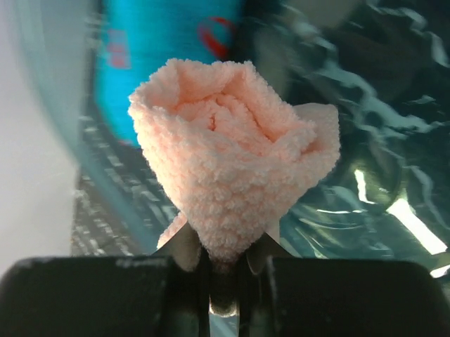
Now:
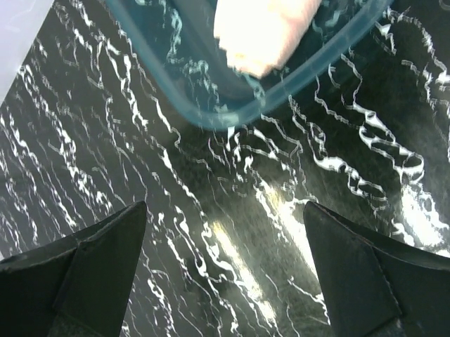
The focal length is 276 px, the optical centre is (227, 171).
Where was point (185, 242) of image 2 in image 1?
out of view
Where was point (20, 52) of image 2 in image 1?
[73, 180]
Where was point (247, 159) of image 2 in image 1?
out of view
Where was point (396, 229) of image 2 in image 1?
out of view
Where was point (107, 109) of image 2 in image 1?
hidden
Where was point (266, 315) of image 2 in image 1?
out of view
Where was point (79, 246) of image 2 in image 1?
on the gripper
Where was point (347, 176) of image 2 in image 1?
out of view
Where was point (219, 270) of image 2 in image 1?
out of view
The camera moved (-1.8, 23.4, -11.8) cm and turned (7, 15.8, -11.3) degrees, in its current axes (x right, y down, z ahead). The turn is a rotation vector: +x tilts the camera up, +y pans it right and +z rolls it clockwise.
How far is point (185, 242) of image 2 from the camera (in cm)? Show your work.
In image 1: out of view, so can't triangulate
Depth ≈ 44.5 cm
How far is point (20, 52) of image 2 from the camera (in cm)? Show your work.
In image 1: (73, 180)
Lens distortion: small
Corrected for the turn = (73, 180) rotated by (-7, -15.8, 11.3) degrees = (-52, 174)
Parallax in y = 174 - 52 = 122 px
Pixels from centre = 174 - 171 = 3 px
Depth = (focal length * move down - pixels from centre * move ahead) / parallax = (276 * 23.4 - 3 * (-11.8)) / 122 = (6458.4 - (-35.4)) / 122 = 6493.8 / 122 = 53.2 cm
